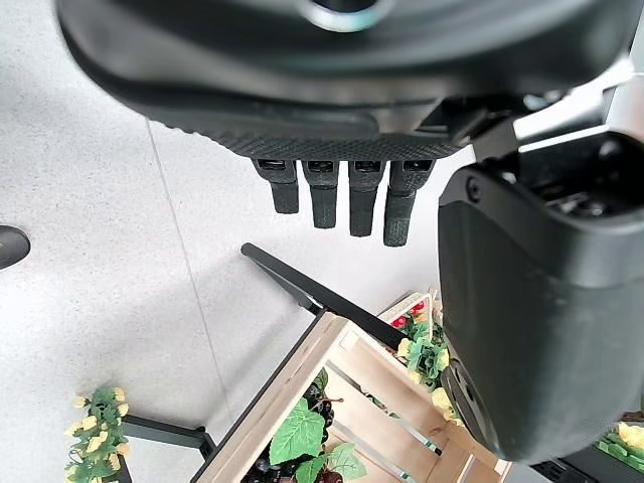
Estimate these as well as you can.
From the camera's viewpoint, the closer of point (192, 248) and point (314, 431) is point (314, 431).
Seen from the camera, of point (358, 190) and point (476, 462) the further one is point (476, 462).
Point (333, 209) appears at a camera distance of 17 centimetres.
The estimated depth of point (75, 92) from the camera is 46 centimetres.
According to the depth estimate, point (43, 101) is 44 centimetres from the camera.
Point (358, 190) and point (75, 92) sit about 56 centimetres from each other.
